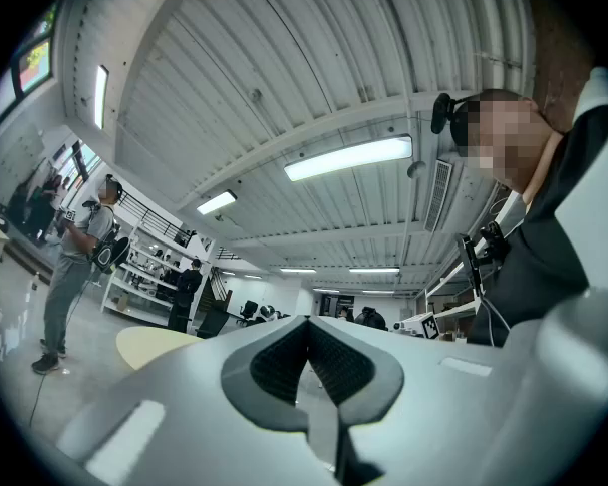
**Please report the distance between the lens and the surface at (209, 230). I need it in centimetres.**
403

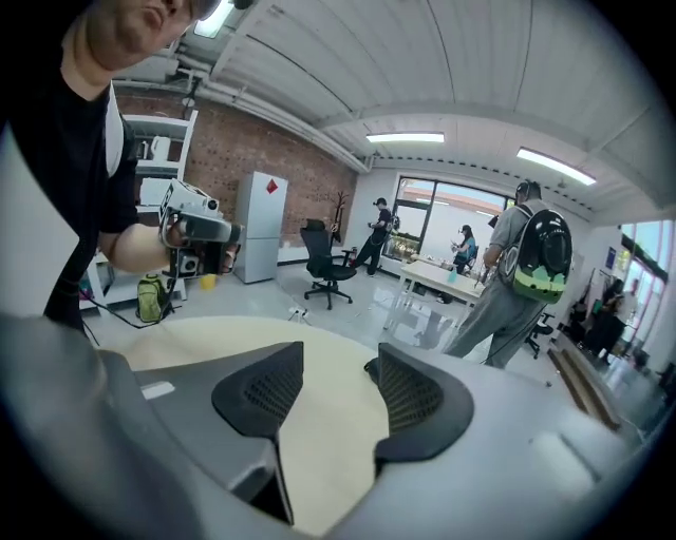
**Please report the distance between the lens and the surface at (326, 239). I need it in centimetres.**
251

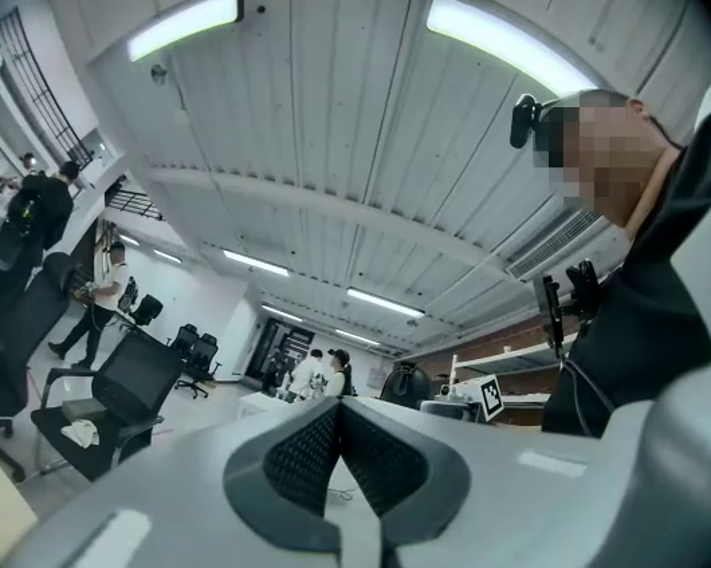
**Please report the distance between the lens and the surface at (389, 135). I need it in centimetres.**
141

